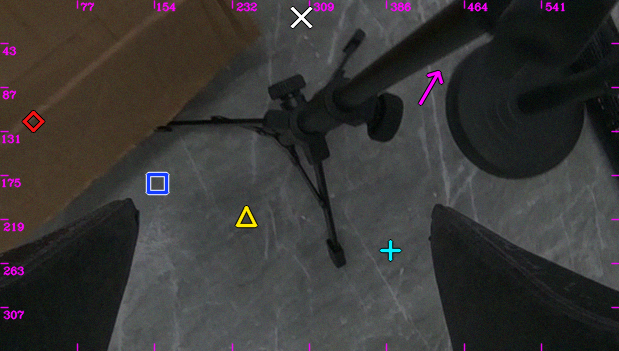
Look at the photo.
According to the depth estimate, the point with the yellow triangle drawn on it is 36.4 centimeters from the camera.
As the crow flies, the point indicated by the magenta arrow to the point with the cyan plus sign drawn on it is 14.1 centimeters.
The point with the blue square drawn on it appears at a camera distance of 35.5 centimeters.
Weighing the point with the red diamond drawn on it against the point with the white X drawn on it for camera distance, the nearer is the point with the red diamond drawn on it.
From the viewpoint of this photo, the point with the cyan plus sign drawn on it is 37.9 centimeters away.
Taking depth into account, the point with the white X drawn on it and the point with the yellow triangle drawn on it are 15.3 centimeters apart.
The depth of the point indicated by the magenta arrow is 39.0 centimeters.
